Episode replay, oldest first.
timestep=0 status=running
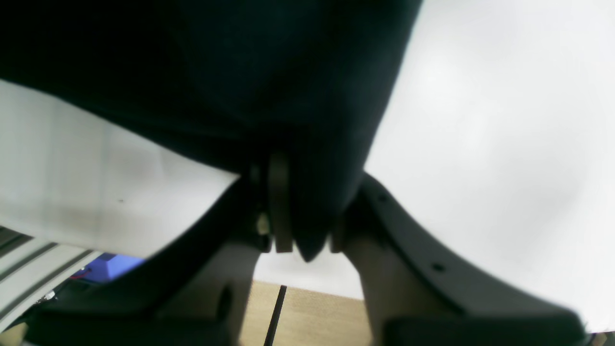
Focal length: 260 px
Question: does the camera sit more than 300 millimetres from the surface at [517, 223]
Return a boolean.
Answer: false

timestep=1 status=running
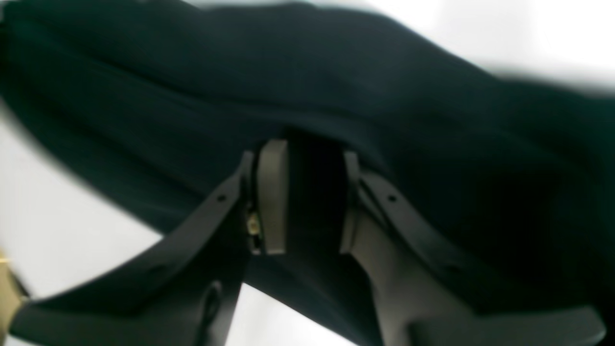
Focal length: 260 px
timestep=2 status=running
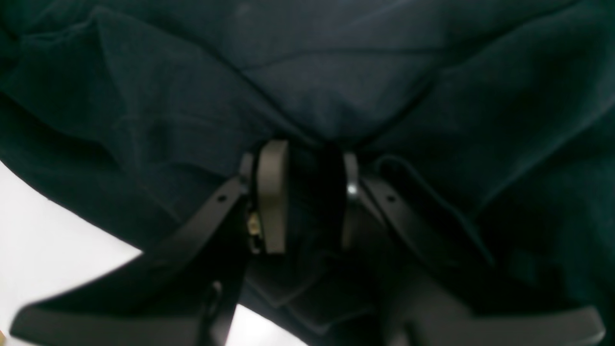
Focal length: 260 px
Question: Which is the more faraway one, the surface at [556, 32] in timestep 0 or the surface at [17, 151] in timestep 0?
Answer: The surface at [17, 151] in timestep 0, it's more distant.

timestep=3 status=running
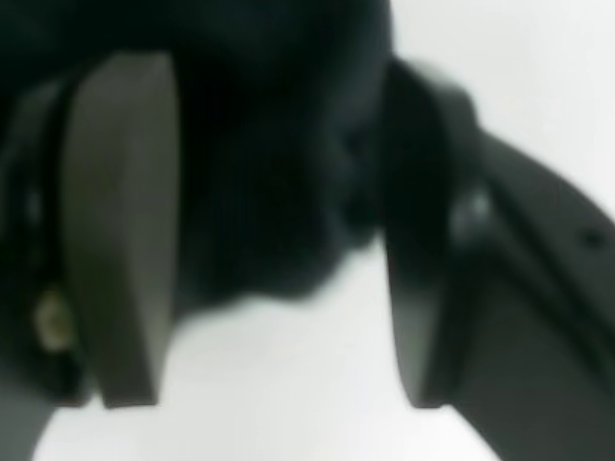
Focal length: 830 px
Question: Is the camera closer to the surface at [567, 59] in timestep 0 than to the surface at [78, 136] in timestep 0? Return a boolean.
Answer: true

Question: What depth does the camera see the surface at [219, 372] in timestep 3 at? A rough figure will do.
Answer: About 238 millimetres.

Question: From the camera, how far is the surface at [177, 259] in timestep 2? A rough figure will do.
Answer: I'd say 59 millimetres.

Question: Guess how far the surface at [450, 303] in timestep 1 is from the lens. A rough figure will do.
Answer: Somewhere near 50 millimetres.

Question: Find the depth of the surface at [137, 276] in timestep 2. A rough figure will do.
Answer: It's 54 millimetres away.

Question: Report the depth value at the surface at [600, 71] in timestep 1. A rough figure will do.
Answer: Approximately 140 millimetres.

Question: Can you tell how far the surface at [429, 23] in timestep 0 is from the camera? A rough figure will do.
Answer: Roughly 105 millimetres from the viewpoint.

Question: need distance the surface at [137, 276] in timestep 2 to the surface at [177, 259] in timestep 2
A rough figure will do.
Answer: 8 millimetres

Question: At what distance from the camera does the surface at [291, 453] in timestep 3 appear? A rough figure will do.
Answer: Its depth is about 241 millimetres.

